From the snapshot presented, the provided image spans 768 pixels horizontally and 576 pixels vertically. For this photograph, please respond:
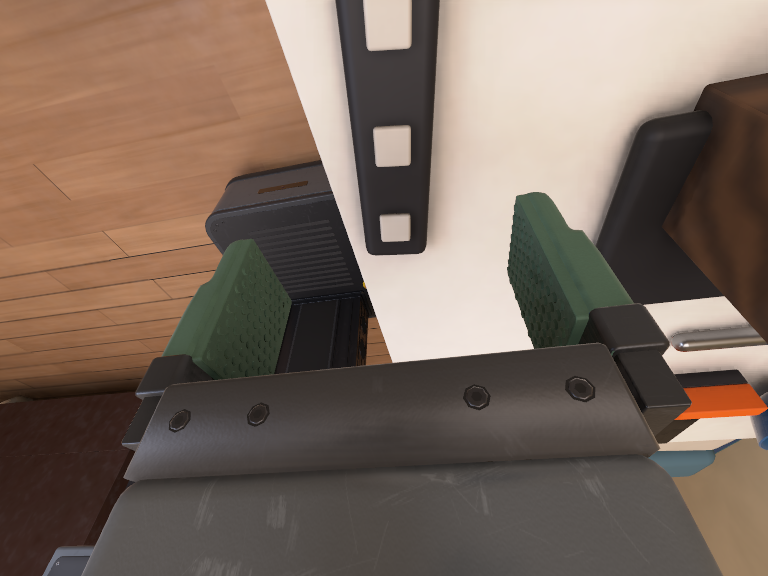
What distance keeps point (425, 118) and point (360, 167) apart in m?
0.04

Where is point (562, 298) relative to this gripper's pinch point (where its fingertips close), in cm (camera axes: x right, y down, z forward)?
(4.3, 1.5, -4.9)

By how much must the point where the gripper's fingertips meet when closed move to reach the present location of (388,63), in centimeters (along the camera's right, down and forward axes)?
(0.1, -9.2, 2.2)

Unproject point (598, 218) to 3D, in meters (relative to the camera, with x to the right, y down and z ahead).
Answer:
(0.152, -0.049, 0.233)

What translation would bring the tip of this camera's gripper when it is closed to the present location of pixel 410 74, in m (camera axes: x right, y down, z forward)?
(0.012, -0.089, 0.026)

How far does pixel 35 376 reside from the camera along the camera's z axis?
6.731 feet

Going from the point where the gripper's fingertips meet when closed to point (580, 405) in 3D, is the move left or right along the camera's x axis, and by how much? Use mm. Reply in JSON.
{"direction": "right", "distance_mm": 32}

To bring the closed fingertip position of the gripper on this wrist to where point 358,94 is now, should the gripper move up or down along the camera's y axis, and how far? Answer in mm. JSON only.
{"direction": "up", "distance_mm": 83}

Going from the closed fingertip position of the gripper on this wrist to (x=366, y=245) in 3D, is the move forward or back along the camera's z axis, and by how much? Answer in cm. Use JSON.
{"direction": "forward", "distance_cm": 10.9}

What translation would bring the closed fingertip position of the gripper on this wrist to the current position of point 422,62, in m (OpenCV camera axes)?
(0.017, -0.092, 0.022)

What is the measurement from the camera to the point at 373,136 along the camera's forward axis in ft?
0.58

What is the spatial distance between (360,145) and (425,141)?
0.117 ft

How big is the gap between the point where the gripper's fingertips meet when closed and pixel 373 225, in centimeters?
9.6

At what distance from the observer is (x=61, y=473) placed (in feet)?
5.08

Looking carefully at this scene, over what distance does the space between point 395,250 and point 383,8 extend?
0.444 ft

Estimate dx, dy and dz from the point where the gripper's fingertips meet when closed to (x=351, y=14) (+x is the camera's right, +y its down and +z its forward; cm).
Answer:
(-1.5, -10.4, 0.9)

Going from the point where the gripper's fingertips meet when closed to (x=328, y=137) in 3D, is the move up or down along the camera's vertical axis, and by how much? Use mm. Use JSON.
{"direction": "up", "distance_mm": 75}

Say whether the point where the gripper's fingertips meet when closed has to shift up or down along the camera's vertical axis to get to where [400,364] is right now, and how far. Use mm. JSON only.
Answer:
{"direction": "down", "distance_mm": 28}

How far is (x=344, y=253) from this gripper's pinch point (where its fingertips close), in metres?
0.82

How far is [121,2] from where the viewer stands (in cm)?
73.0
